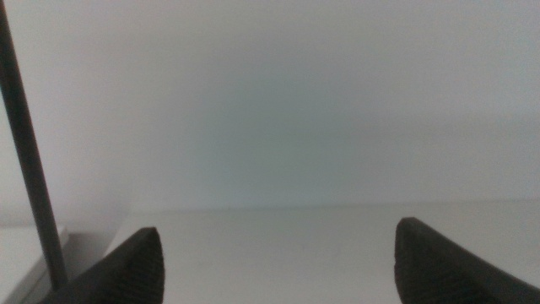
> how far do the fingers have to go forward to get to the dark post seen at (18, 111)
a. 10.4 inches b. 5.1 inches
a
> how much left or right till im lined up with the dark post seen at (18, 111)
a. 9.8 inches to the right b. 9.8 inches to the left
b
